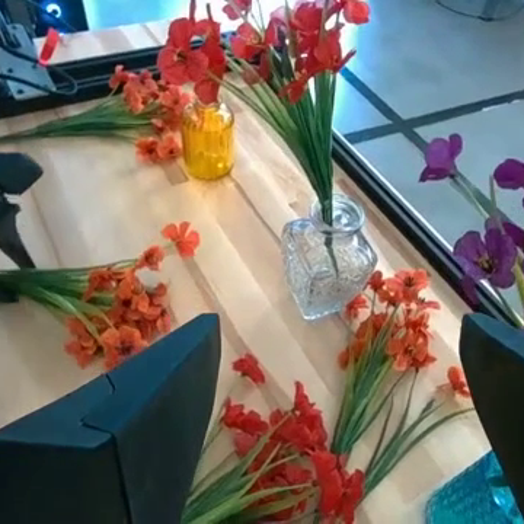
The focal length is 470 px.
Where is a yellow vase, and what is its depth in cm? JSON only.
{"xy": [208, 117], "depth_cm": 52.7}
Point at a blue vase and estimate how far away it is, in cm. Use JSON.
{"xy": [473, 501], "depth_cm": 30.0}
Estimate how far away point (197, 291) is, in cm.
47.4
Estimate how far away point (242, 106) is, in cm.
68.2
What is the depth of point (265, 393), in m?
0.42
